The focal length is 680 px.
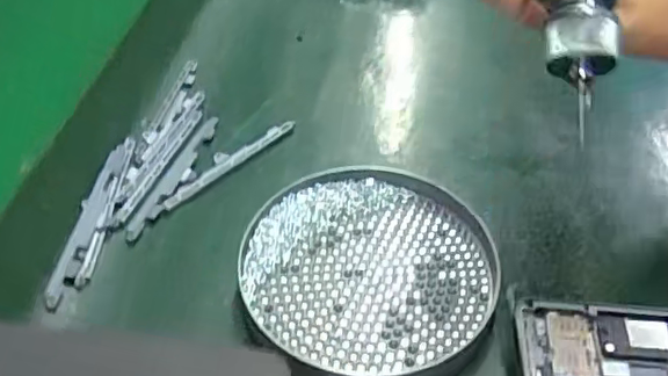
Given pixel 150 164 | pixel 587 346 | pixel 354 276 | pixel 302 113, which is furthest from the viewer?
pixel 302 113

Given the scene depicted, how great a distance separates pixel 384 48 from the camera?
0.451 metres

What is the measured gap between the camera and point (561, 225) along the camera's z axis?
0.343m

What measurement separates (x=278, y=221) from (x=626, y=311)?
15.9 centimetres

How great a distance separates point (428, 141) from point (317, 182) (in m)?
0.081

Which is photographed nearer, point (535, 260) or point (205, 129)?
point (535, 260)

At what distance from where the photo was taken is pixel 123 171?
0.352 m

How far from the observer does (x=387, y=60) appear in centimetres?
44.0

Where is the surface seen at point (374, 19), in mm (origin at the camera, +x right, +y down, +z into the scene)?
(31, -130, 511)

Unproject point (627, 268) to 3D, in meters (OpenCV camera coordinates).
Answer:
(0.145, 0.040, 0.327)

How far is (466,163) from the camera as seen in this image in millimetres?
374

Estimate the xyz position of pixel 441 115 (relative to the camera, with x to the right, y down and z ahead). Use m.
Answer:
(0.065, -0.044, 0.402)

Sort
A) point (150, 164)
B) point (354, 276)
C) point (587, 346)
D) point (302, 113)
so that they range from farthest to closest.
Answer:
point (302, 113) → point (150, 164) → point (354, 276) → point (587, 346)

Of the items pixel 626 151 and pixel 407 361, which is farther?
pixel 626 151

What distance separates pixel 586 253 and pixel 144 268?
0.213m

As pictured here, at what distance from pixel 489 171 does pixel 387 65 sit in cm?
10.9

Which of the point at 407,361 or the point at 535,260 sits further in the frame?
the point at 535,260

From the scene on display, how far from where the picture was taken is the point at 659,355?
262 millimetres

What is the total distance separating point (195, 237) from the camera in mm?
333

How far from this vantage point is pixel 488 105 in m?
0.411

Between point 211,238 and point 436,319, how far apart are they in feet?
0.376

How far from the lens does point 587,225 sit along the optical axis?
0.343 meters

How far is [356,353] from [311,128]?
0.153 metres
